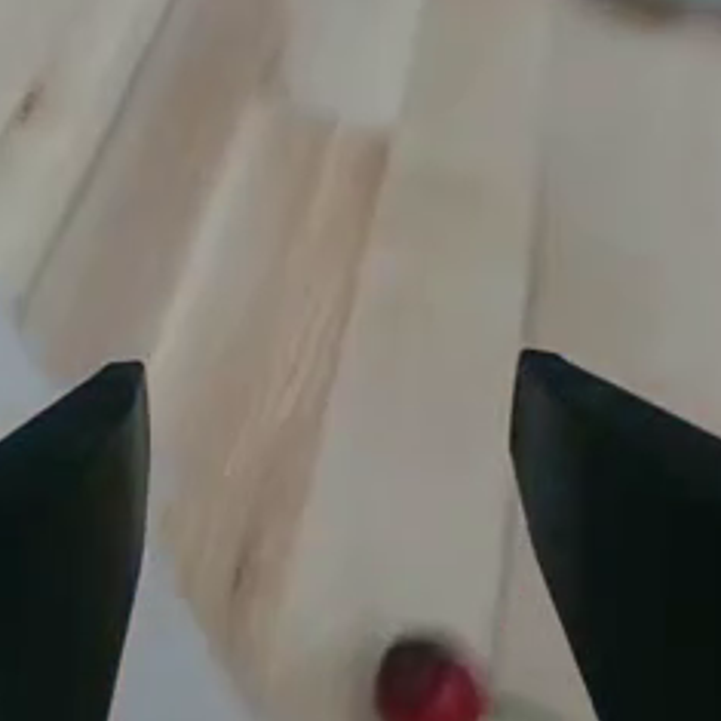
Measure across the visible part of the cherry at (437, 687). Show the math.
Actual span ~ 2.1 cm
Edges: (379, 717), (478, 668)
Apparent span = sqrt((478 - 379)**2 + (717 - 668)**2) = 110 px
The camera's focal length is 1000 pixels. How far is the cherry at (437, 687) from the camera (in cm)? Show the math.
Distance = focal length * actual span / apparent span = 1000 * 2.1 / 110 = 19.1 cm
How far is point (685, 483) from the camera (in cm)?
7.3
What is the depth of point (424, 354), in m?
0.25
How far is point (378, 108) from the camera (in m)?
0.30
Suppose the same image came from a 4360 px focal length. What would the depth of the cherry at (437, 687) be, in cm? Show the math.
Distance = focal length * actual span / apparent span = 4360 * 2.1 / 110 = 83.2 cm
